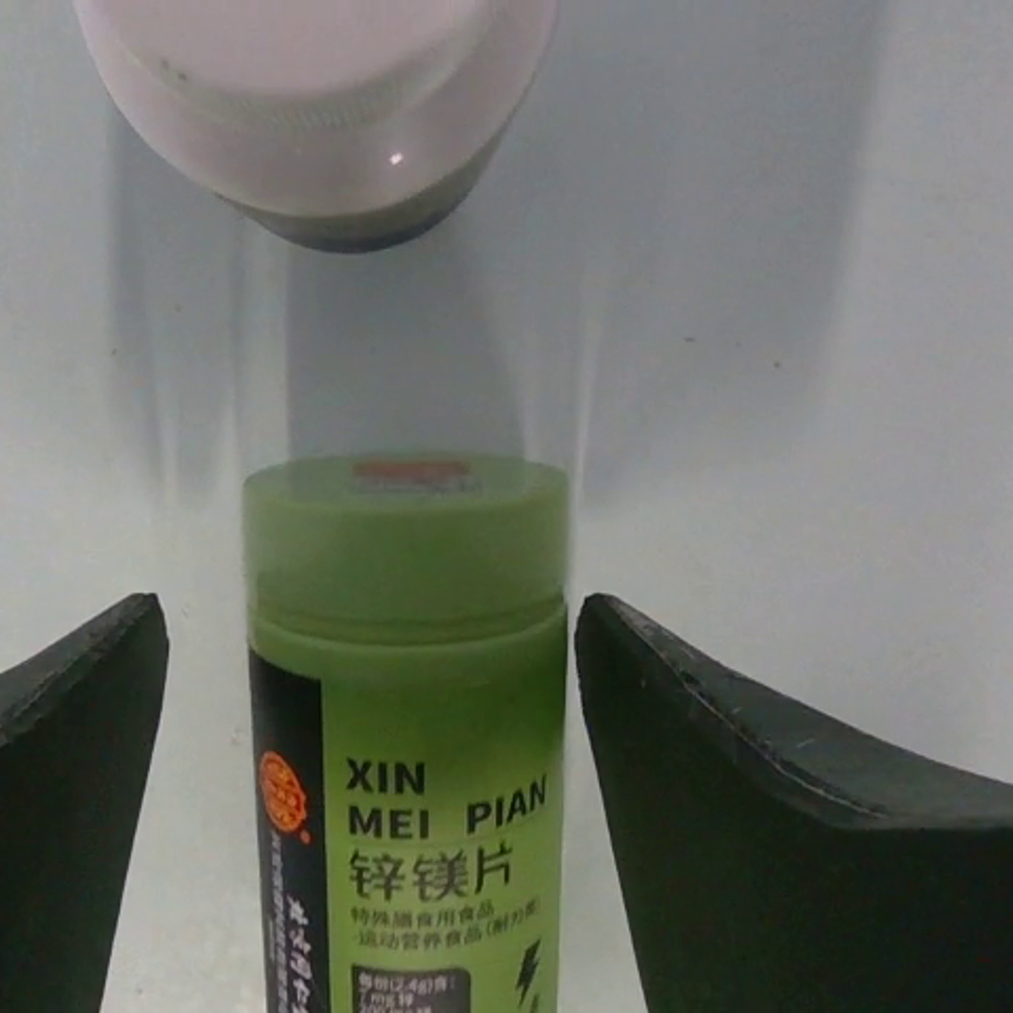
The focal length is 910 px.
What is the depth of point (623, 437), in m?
0.161
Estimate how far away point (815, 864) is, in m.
0.071
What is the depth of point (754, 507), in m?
0.163
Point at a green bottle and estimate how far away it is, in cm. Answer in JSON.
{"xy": [402, 543], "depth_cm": 11.7}
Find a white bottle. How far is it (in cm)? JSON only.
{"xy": [326, 106], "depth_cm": 8.0}
